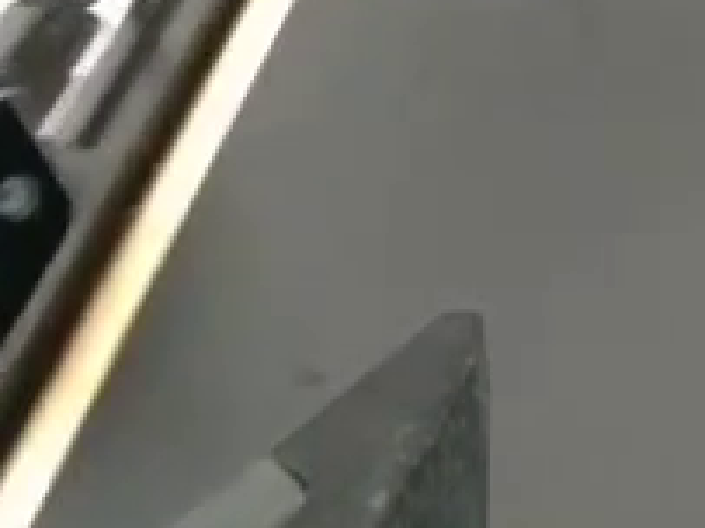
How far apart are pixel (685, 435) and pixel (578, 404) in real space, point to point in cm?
2.2 cm
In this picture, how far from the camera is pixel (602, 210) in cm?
24.8 cm
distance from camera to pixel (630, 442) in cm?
21.9 cm
